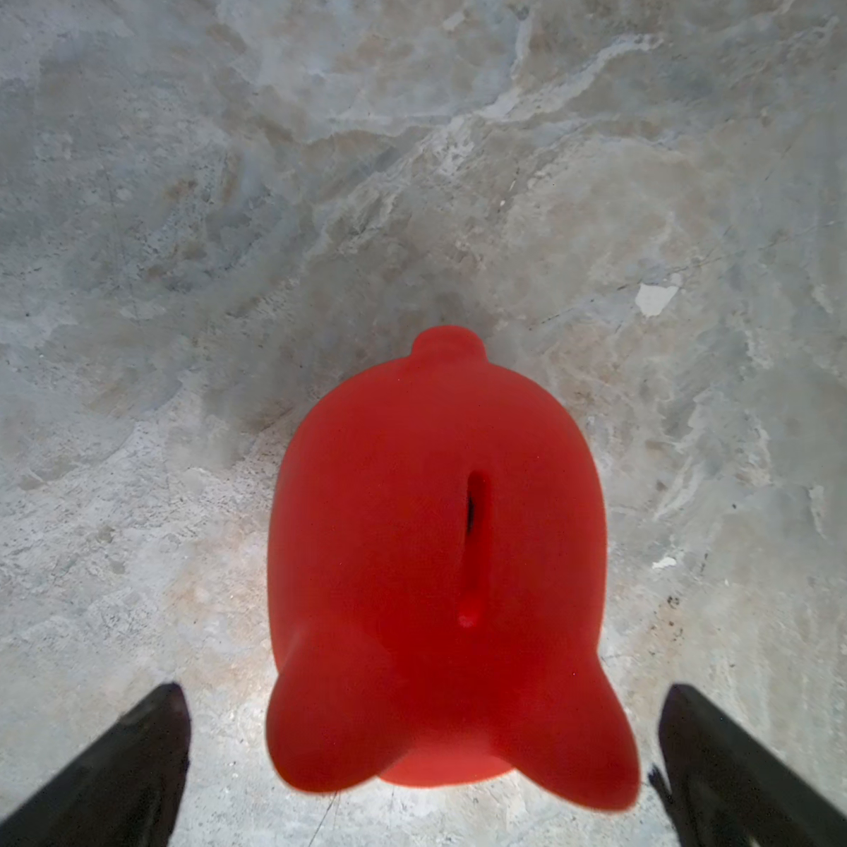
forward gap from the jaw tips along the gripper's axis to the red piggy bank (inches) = 1
